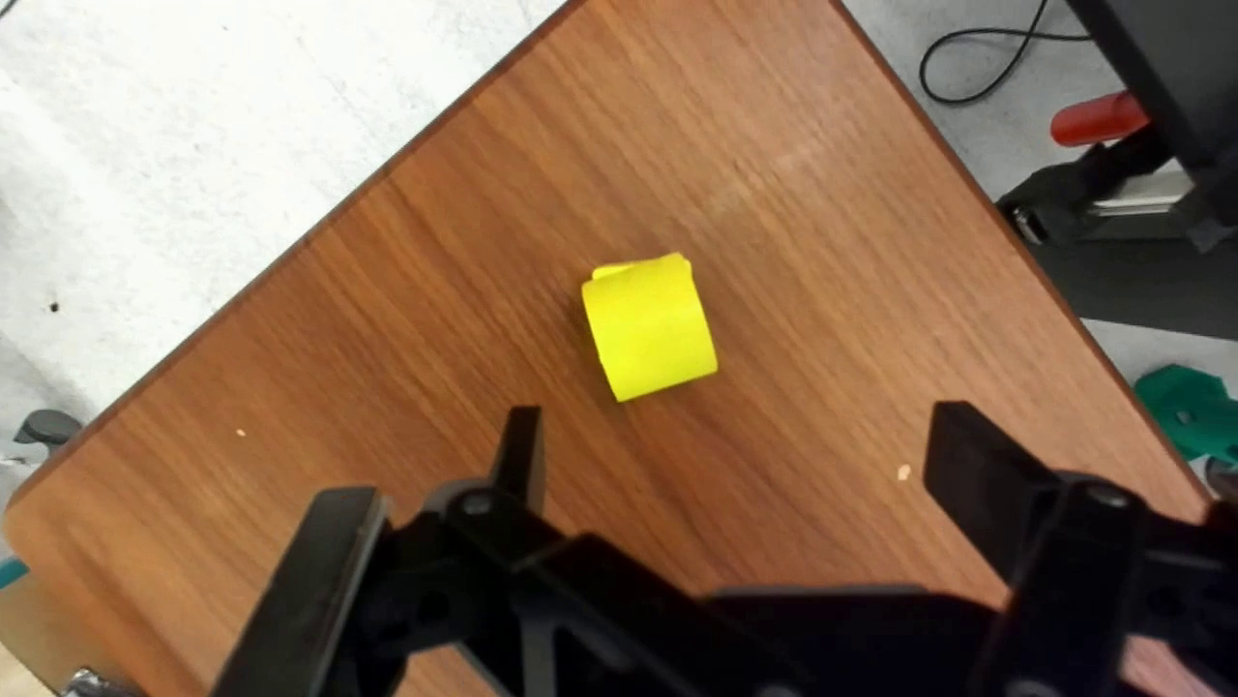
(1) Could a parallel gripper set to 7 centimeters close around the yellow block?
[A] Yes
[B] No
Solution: [A] Yes
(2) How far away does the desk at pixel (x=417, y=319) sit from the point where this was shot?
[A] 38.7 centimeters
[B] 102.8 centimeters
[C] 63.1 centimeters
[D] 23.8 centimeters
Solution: [D] 23.8 centimeters
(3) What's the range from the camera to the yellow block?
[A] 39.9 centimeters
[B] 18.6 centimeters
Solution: [B] 18.6 centimeters
